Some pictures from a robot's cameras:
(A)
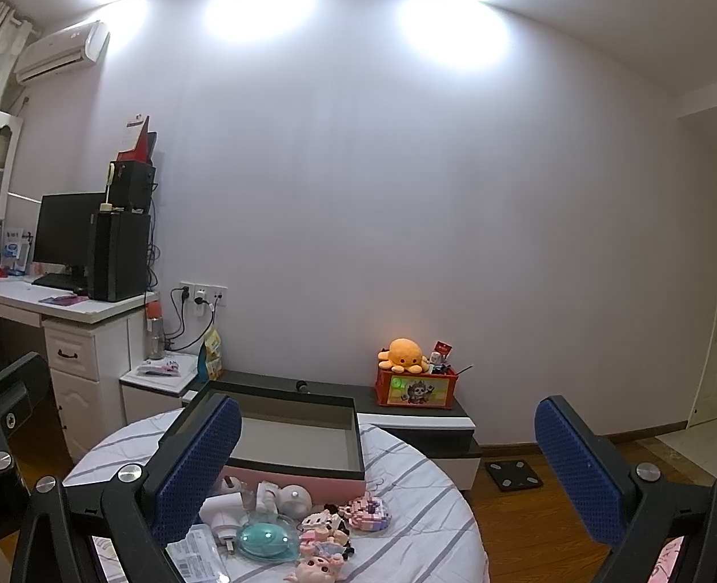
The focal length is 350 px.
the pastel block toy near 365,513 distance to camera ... 0.36 m.
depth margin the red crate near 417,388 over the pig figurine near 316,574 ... 1.16 m.
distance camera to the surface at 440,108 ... 1.49 m.
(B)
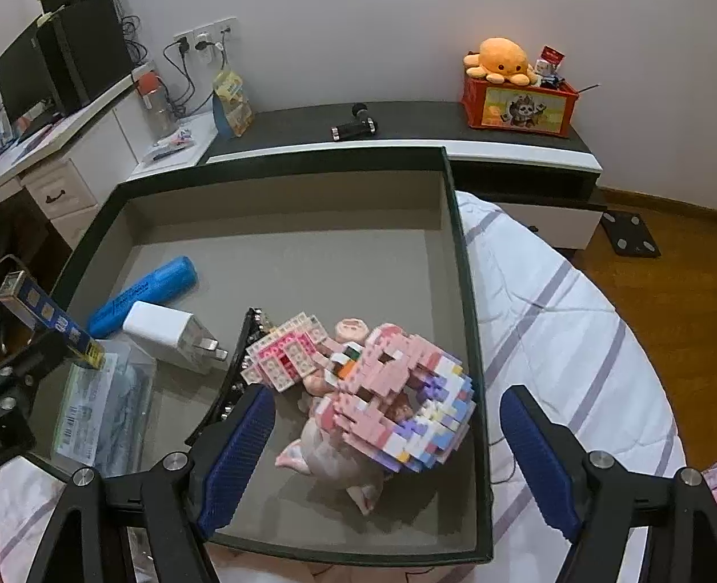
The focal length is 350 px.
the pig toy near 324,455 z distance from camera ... 0.13 m.
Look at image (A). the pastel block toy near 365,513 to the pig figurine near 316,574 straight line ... 0.12 m.
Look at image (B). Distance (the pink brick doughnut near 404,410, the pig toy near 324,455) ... 0.04 m.
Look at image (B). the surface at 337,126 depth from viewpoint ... 0.91 m.
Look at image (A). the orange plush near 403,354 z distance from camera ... 1.41 m.
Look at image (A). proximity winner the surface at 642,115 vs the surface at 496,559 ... The surface at 496,559.
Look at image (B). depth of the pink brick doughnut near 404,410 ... 0.12 m.
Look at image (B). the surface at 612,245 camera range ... 1.10 m.
